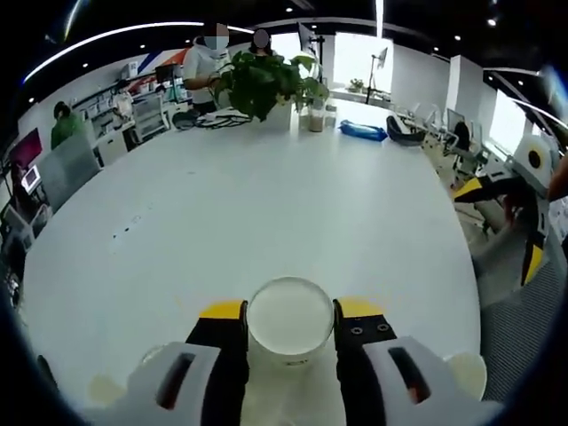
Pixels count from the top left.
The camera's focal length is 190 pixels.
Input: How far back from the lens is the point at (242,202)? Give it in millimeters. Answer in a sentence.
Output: The point at (242,202) has a depth from the camera of 312 mm.
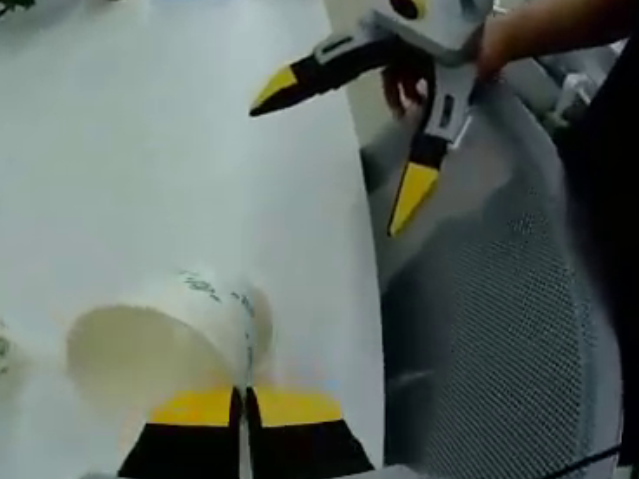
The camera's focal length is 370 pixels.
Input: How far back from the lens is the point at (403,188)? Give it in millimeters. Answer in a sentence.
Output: The point at (403,188) has a depth from the camera of 241 mm.
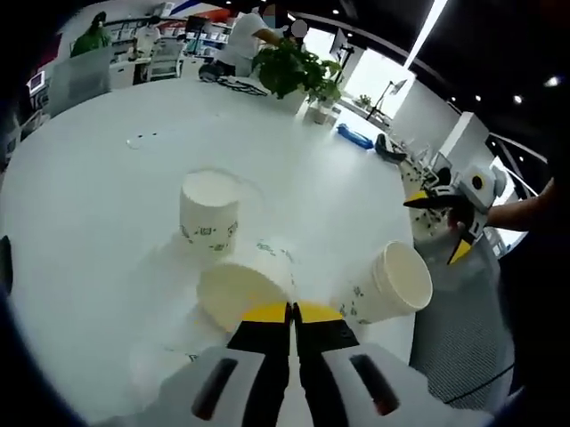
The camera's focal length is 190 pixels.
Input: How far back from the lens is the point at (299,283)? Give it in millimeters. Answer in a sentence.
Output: The point at (299,283) has a depth from the camera of 211 mm.
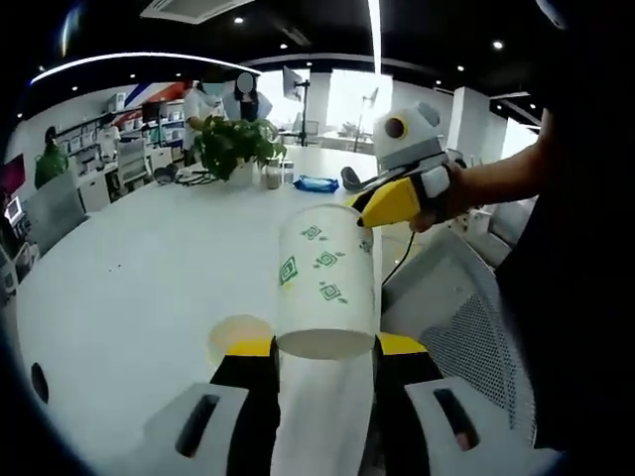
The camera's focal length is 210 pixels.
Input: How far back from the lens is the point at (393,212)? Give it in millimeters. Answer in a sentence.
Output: The point at (393,212) has a depth from the camera of 138 mm.
